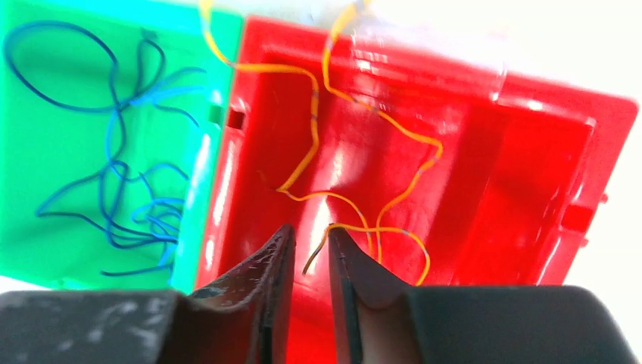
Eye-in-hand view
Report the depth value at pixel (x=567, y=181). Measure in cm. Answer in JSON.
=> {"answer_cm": 9.4}
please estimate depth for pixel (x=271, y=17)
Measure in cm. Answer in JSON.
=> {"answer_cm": 18.4}
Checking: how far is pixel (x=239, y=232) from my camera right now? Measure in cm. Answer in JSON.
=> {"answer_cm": 13.2}
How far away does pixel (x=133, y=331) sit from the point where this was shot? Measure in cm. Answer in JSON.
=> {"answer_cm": 3.6}
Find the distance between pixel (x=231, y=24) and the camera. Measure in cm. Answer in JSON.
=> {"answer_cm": 11.1}
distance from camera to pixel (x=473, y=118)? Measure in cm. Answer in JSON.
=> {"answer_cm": 16.1}
